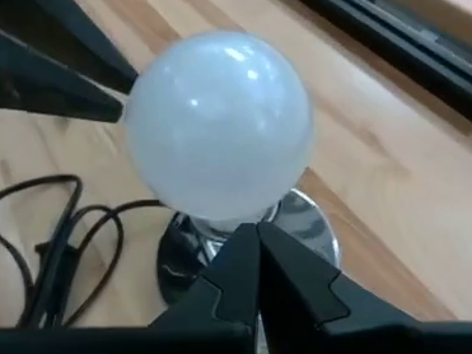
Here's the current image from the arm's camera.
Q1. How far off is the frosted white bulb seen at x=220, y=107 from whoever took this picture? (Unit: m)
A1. 0.120 metres

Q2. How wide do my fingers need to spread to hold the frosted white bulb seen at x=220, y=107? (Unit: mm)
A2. 59 millimetres

